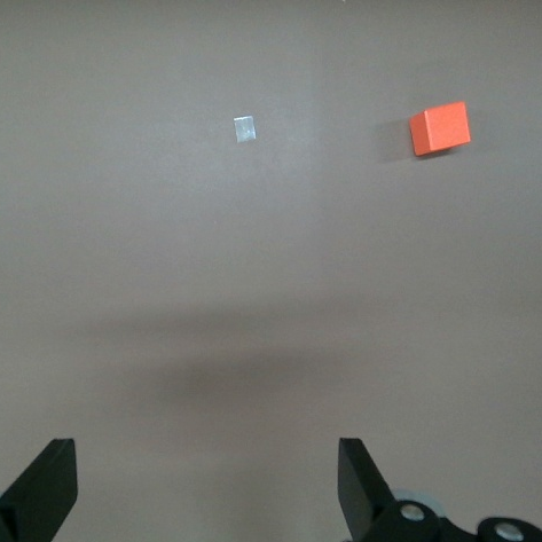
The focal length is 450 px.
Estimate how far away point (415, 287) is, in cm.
60.7
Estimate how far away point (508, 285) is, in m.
0.608
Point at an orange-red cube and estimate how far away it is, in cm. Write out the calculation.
Location: (440, 128)
Endpoints: (435, 106), (444, 149)
Span in the image = sqrt((444 - 435)**2 + (149 - 106)**2) = 44 px
Actual span ~ 5.1 cm
Distance = focal length * actual span / span in the image = 450 * 5.1 / 44 = 52.2 cm
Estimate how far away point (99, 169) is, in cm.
57.8
